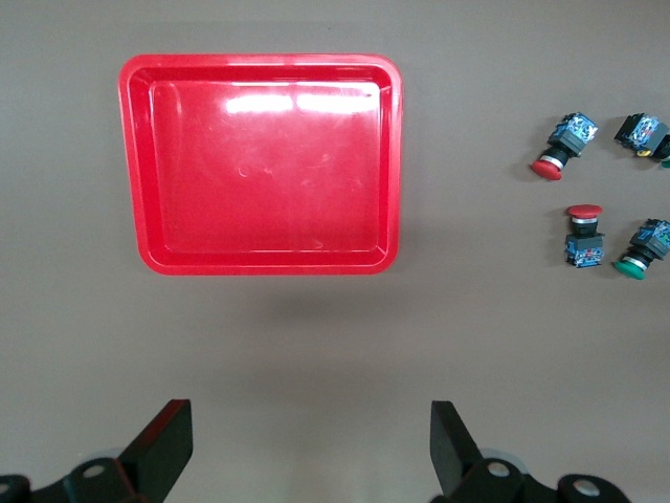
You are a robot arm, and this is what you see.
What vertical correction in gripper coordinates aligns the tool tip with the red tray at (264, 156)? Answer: 157mm up
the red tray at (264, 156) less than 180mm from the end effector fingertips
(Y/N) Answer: N
